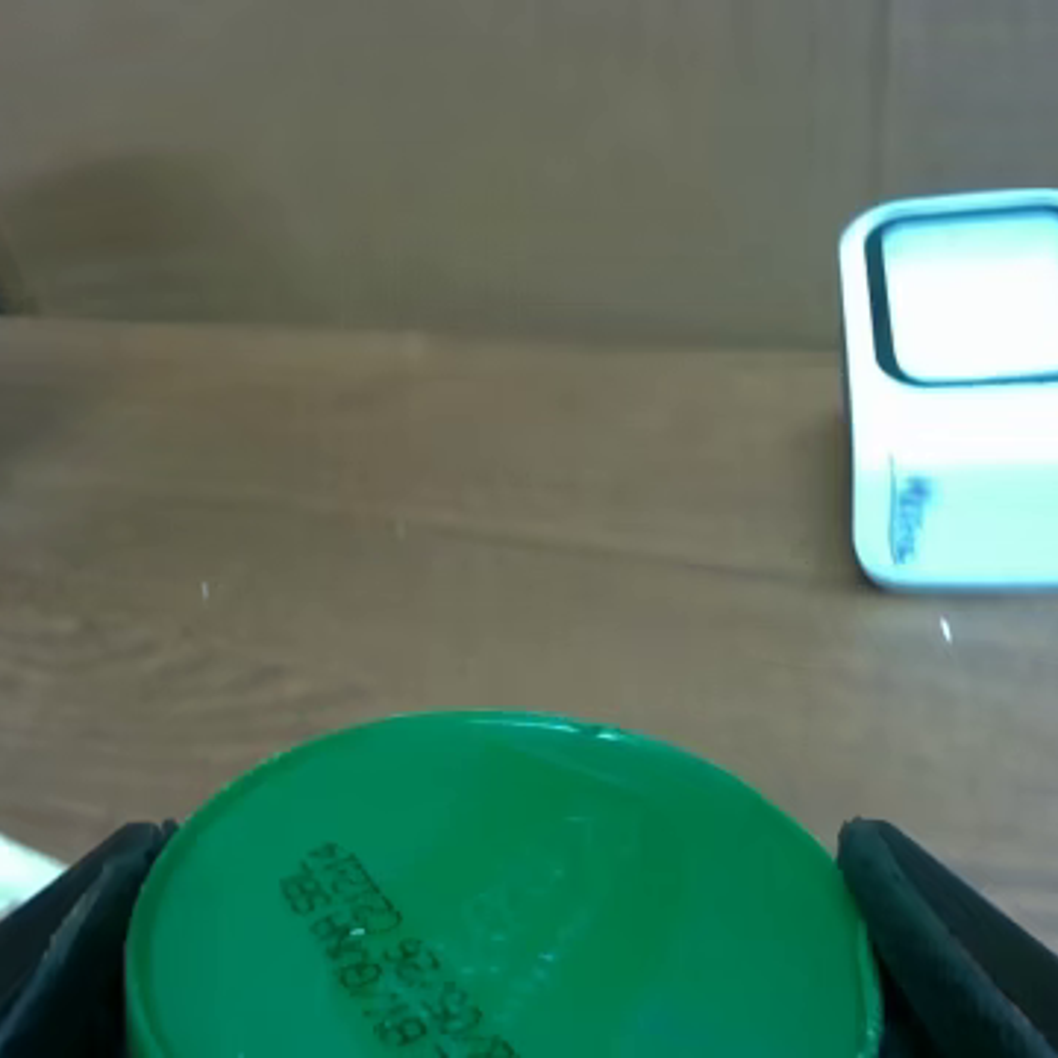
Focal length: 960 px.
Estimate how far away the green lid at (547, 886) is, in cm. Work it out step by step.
Actual size ≈ 5.7 cm
Opposite edges: (148, 886), (841, 886)
Apparent size = 841 − 148 = 693 px
Depth = focal length × actual size ÷ apparent size = 960 × 5.7 ÷ 693 = 7.9 cm
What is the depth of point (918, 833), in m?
0.240
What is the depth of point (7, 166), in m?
0.640
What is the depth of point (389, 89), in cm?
47.8
